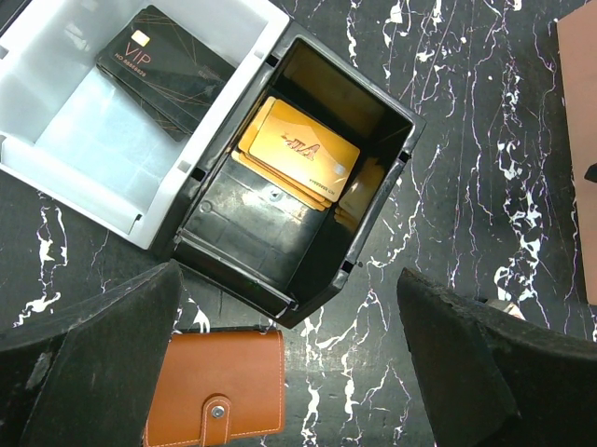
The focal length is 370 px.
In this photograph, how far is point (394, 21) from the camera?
1.165 feet

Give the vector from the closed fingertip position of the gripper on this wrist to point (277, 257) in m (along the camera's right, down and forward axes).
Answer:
(-0.010, 0.008, 0.160)

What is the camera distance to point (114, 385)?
95mm

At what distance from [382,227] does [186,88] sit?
206 mm

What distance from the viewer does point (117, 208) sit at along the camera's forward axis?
243 millimetres

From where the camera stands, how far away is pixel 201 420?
26.7 cm

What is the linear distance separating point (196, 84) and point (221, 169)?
0.222 feet

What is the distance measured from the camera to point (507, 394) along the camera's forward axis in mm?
73

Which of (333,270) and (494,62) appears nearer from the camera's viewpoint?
(333,270)

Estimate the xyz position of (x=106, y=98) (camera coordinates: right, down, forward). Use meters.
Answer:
(-0.142, -0.098, 0.277)

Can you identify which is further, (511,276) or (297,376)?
(511,276)

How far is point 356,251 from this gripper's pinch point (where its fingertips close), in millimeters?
105

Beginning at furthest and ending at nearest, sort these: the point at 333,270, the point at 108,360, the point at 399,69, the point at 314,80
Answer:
the point at 399,69 → the point at 314,80 → the point at 333,270 → the point at 108,360

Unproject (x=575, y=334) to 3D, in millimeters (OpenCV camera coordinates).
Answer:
(308, 118, 393)

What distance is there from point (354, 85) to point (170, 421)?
10.80 inches

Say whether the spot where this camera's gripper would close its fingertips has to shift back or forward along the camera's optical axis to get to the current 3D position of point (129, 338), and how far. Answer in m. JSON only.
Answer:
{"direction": "back", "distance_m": 0.046}

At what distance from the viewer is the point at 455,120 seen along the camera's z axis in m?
0.368

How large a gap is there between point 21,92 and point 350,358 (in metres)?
0.311

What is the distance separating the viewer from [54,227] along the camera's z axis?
265mm

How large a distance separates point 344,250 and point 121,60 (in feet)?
0.705

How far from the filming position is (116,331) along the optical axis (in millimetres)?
95

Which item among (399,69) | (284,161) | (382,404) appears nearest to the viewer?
(284,161)

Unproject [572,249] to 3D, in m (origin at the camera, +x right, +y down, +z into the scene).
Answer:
(0.310, 0.026, 0.400)

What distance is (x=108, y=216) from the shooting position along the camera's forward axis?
24.4 cm

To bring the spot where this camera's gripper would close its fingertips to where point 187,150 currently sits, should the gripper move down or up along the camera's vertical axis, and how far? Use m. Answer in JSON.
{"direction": "up", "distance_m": 0.064}

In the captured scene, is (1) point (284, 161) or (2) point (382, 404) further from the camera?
(2) point (382, 404)
